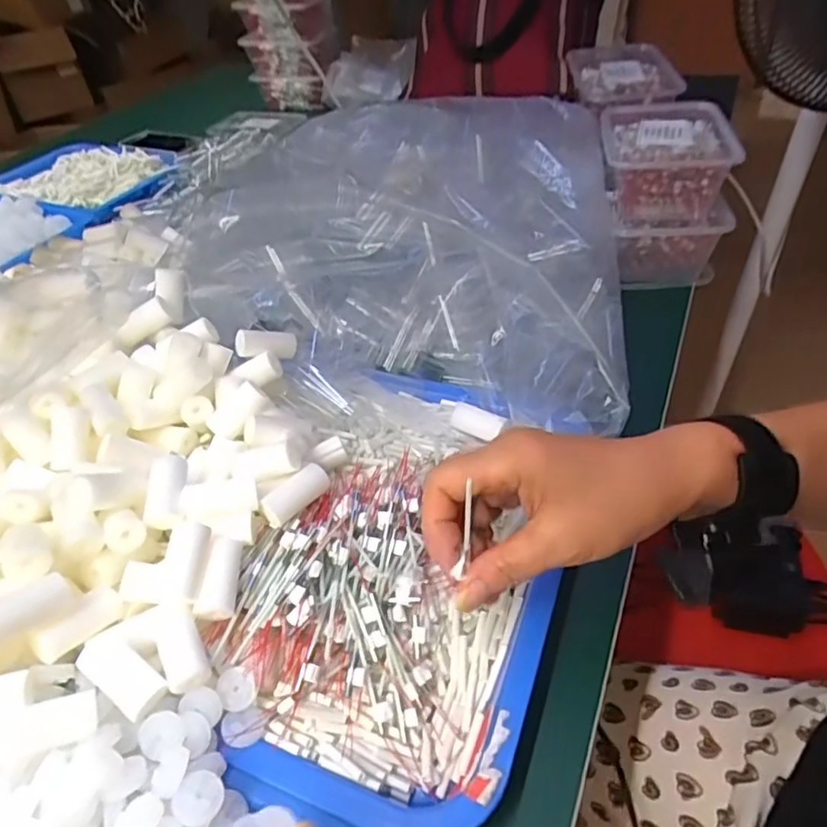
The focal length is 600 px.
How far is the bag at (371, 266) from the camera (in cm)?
56.0
